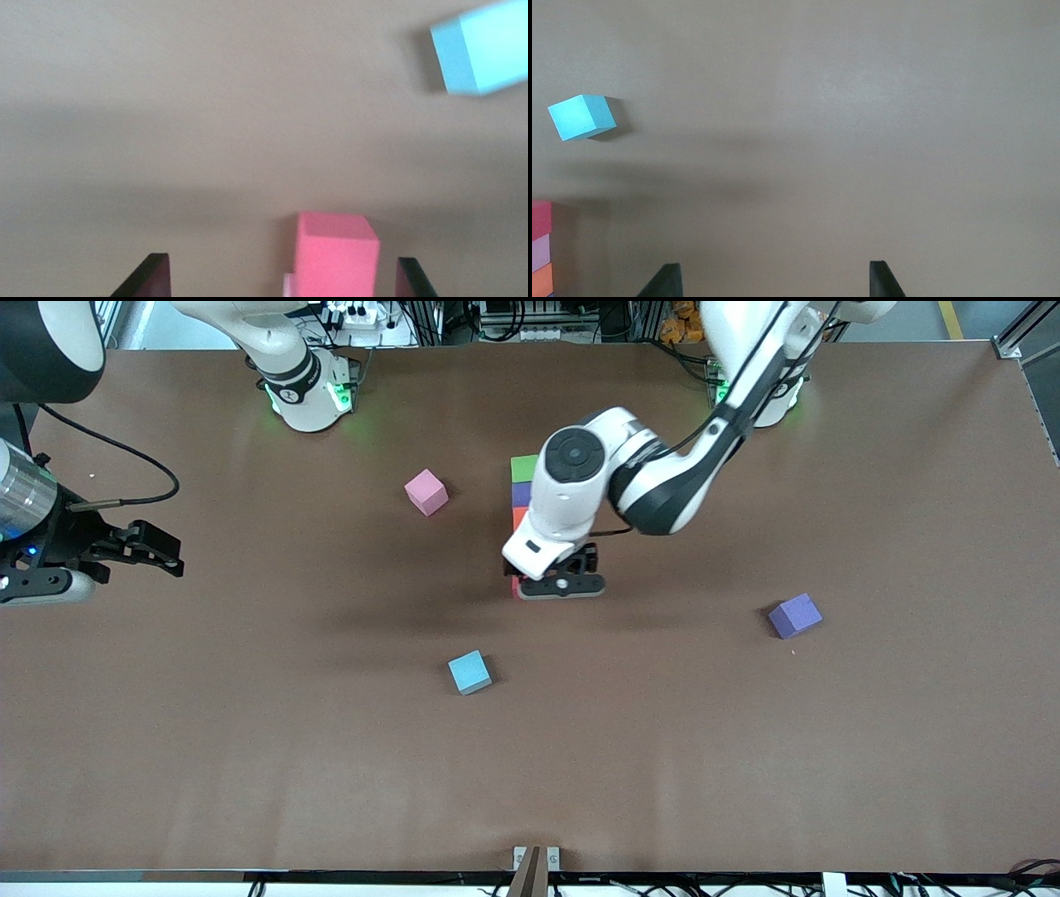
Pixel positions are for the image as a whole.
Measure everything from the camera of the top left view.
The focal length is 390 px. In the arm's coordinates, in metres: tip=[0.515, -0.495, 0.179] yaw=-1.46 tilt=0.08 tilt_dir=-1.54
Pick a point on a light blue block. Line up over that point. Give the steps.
Light blue block: pixel (490, 44)
Going straight down, the gripper lands at: (279, 182)
Error right in the image ≈ 0.159 m
Error up in the image ≈ 0.110 m
Image right, in the arm's axes = (cos(yaw), sin(yaw)) = (cos(-1.46), sin(-1.46)) = (0.111, -0.994)
Image up, in the arm's axes = (-sin(yaw), cos(yaw)) = (0.994, 0.111)
Move = error right · image right + error up · image up = 0.159 · (0.111, -0.994) + 0.110 · (0.994, 0.111) = (0.127, -0.146) m
Goal = tip + move = (0.515, -0.495) + (0.127, -0.146) = (0.642, -0.641) m
Distance to move = √(0.127² + (-0.146)²) = 0.194 m
Lined up before the move (within 0.02 m)? 0.194 ≥ 0.02, so no
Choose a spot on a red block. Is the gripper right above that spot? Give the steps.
Red block: pixel (333, 260)
Going straight down, the gripper lands at: (279, 182)
Error right in the image ≈ 0.038 m
Error up in the image ≈ -0.046 m
Image right, in the arm's axes = (cos(yaw), sin(yaw)) = (cos(-1.46), sin(-1.46)) = (0.111, -0.994)
Image up, in the arm's axes = (-sin(yaw), cos(yaw)) = (0.994, 0.111)
Move = error right · image right + error up · image up = 0.038 · (0.111, -0.994) + (-0.046) · (0.994, 0.111) = (-0.042, -0.043) m
Goal = tip + move = (0.515, -0.495) + (-0.042, -0.043) = (0.473, -0.538) m
Distance to move = √((-0.042)² + (-0.043)²) = 0.060 m
Lined up (within 0.02 m)? 0.060 ≥ 0.02, so no
